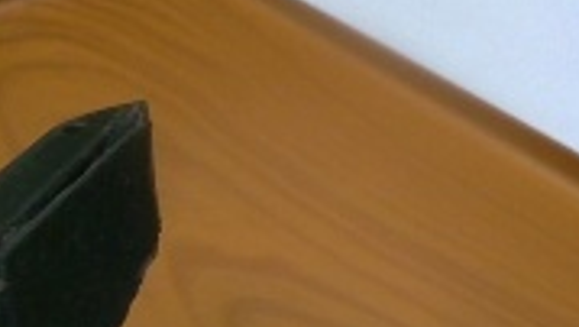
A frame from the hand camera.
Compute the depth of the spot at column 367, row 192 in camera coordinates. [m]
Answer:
0.286
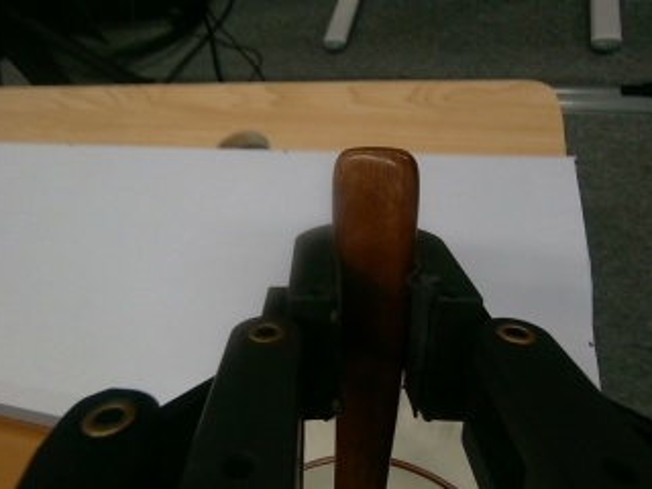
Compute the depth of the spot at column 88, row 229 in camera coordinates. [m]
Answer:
0.335
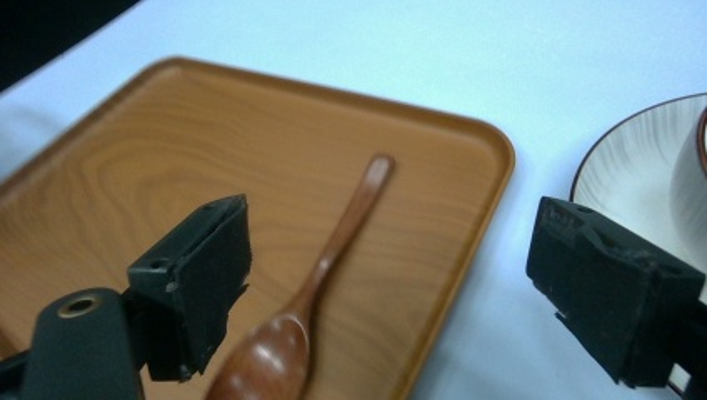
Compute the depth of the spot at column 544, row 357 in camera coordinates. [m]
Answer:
0.159
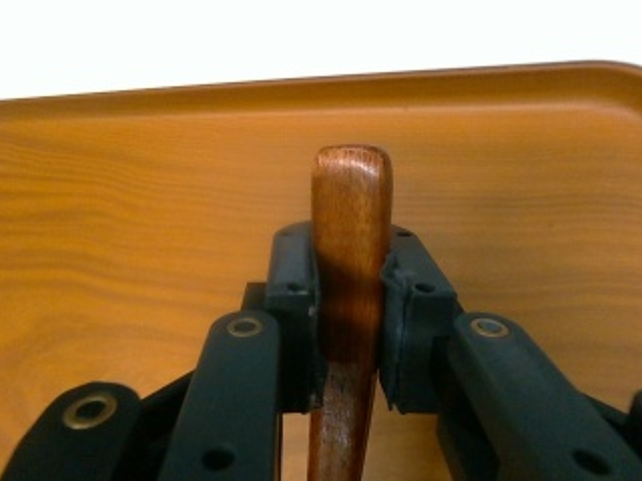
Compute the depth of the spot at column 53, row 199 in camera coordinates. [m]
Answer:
0.214
